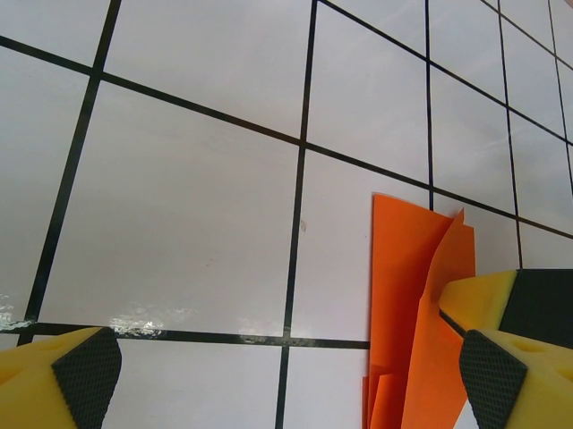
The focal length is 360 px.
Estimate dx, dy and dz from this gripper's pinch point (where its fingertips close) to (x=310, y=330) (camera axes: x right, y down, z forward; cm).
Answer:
(1.1, 2.0, 7.6)

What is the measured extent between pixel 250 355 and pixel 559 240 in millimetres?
296

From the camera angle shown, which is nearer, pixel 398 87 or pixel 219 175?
pixel 219 175

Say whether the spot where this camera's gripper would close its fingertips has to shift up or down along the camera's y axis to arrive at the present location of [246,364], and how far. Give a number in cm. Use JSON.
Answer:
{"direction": "down", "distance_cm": 2.9}

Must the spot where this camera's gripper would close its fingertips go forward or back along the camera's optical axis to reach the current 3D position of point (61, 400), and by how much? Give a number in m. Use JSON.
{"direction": "back", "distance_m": 0.021}

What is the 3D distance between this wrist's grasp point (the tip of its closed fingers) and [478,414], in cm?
4.9

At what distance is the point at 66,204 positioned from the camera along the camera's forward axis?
130 millimetres

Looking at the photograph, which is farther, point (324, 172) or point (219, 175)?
point (324, 172)

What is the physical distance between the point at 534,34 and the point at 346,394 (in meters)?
0.398

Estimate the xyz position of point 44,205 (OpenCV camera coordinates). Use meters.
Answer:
(-0.087, -0.004, 0.127)

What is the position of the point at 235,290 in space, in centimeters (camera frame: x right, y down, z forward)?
(-2.2, 3.2, 15.5)

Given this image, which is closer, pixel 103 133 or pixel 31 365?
pixel 31 365

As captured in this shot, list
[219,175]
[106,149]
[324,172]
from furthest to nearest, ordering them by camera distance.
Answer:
[324,172] > [219,175] > [106,149]

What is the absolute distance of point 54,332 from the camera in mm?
121

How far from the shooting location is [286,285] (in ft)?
0.550

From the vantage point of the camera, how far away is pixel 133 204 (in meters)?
0.142

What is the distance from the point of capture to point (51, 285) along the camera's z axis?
0.123 m

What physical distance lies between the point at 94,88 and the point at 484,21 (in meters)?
0.330

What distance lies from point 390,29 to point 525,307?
0.639 ft

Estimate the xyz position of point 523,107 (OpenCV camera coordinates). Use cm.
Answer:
(21.6, -9.9, 31.7)

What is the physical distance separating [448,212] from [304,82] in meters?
0.128

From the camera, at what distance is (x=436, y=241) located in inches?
8.85

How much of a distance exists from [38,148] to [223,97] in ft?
0.263

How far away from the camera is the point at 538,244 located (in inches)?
11.24

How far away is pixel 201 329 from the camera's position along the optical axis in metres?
0.145

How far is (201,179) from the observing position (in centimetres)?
15.7

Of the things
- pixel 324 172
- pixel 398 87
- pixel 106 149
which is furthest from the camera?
pixel 398 87
